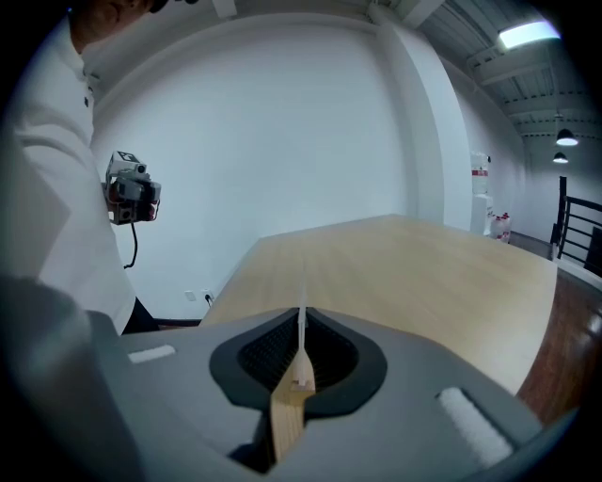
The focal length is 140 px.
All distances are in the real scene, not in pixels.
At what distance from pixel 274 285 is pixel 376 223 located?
0.691m

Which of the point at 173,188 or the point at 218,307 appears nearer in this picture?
the point at 218,307

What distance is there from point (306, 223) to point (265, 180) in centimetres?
38.5

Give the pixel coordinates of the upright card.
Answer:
(303, 321)

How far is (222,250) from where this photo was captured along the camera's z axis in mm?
948

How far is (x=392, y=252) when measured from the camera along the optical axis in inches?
16.55

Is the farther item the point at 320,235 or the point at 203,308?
the point at 203,308

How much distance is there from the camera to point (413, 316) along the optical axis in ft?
0.628

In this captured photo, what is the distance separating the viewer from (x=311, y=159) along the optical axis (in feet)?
2.751

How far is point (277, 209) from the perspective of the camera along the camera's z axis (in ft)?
2.975

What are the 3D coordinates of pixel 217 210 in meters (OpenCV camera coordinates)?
(-0.569, -0.194, 0.870)

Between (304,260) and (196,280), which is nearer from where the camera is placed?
(304,260)

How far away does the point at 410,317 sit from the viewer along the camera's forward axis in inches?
7.57

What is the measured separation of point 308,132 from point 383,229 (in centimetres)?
74.3

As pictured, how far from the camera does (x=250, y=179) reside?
0.839 m

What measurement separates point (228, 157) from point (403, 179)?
1270 millimetres

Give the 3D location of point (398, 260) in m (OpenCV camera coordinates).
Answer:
(0.283, 0.062, 0.370)

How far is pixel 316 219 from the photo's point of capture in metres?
0.949
